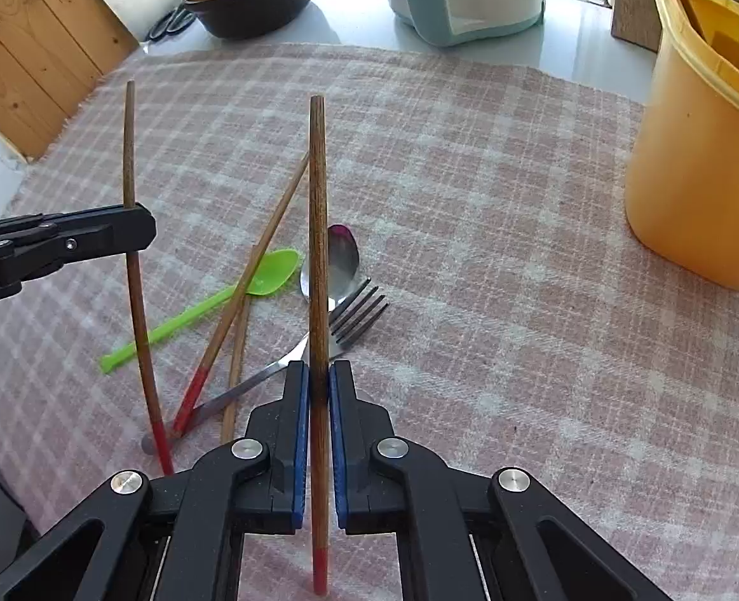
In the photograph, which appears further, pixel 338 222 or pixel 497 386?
pixel 338 222

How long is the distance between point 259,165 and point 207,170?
0.051 meters

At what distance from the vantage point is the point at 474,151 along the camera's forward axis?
9.96 inches

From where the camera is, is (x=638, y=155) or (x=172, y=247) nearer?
(x=638, y=155)

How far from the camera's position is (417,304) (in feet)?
0.729

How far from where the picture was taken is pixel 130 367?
9.48 inches

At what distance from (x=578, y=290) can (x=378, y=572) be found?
18.8 centimetres

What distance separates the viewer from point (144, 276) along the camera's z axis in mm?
268

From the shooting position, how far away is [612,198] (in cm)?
22.1

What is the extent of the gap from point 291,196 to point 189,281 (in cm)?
9.6

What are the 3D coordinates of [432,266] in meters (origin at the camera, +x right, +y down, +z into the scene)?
(0.037, -0.019, 0.229)

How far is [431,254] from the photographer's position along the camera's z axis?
0.232m

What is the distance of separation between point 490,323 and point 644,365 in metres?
0.100

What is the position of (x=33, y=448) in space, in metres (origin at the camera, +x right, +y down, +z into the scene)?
(-0.283, 0.139, 0.227)

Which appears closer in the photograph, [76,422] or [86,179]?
[76,422]

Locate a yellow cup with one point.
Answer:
(720, 154)

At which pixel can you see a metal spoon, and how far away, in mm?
[342,259], 229 mm

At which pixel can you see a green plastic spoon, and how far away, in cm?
(225, 297), 24.5 cm

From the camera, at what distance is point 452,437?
0.192 m

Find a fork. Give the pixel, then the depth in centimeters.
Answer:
[355,310], 22.0 centimeters

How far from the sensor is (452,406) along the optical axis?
7.82 inches
